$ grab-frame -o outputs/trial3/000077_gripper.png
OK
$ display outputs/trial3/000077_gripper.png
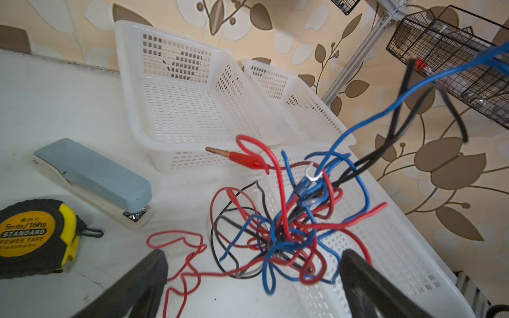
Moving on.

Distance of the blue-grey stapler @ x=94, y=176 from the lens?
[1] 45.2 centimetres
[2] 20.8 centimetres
[2] 20.8 centimetres
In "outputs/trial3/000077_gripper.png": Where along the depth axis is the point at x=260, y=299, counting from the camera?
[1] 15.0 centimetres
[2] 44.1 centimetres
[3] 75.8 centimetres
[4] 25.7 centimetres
[4] 25.7 centimetres
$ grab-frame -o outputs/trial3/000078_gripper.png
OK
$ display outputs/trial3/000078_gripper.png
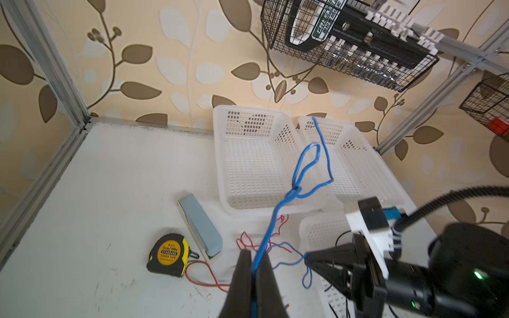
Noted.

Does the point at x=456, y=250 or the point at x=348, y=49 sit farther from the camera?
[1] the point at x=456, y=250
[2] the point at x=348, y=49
[2] the point at x=348, y=49
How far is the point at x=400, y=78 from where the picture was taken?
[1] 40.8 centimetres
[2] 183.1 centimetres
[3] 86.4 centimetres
[1] 40.8 centimetres
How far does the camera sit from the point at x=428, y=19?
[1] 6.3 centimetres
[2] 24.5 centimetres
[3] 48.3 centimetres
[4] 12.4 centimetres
[3] 48.3 centimetres
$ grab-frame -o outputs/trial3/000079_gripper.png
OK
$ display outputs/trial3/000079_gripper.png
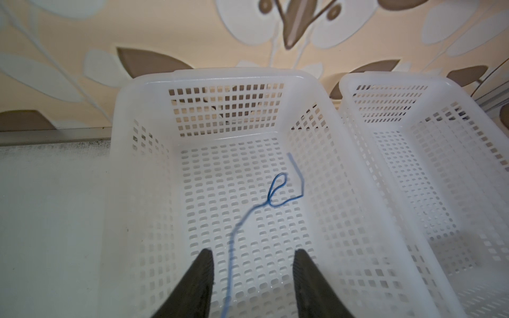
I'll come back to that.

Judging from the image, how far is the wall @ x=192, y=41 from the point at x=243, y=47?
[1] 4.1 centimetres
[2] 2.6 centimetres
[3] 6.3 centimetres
[3] 6.3 centimetres
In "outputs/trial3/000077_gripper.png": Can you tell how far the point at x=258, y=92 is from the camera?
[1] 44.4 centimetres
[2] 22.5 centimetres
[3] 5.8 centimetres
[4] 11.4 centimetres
[1] 44.4 centimetres
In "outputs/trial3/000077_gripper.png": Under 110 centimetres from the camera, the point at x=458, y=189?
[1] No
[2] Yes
[2] Yes
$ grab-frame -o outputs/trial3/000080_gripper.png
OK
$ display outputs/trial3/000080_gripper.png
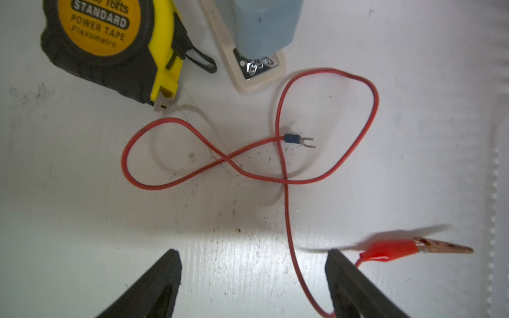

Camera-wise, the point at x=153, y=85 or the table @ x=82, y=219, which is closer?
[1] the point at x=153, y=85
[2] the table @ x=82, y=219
[1] the point at x=153, y=85
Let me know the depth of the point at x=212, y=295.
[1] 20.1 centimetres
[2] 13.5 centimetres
[2] 13.5 centimetres
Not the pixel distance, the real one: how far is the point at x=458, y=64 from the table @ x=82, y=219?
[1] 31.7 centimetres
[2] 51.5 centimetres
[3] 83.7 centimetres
[1] 31.7 centimetres
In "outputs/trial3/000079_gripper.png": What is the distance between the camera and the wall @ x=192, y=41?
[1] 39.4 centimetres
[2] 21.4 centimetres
[2] 21.4 centimetres
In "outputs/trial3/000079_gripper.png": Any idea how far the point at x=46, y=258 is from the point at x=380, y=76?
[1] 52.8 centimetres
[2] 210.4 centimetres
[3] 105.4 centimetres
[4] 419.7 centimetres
[1] 52.8 centimetres
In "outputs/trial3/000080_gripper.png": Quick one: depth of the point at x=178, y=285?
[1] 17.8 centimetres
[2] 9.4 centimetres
[2] 9.4 centimetres
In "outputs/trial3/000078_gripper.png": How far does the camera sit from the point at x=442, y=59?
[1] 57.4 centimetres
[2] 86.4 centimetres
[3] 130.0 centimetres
[1] 57.4 centimetres
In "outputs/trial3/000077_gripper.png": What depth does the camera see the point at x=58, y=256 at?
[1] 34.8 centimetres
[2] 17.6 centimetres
[2] 17.6 centimetres
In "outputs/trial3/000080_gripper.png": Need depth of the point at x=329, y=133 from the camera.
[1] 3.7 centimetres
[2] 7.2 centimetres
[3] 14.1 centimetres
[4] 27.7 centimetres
[3] 14.1 centimetres
